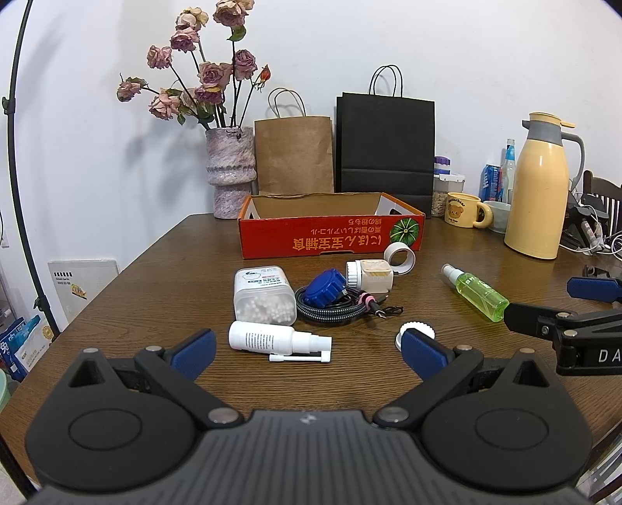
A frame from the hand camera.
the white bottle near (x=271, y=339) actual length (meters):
0.10
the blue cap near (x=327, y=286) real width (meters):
0.05
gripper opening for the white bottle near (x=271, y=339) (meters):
0.03
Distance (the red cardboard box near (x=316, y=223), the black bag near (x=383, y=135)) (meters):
0.37
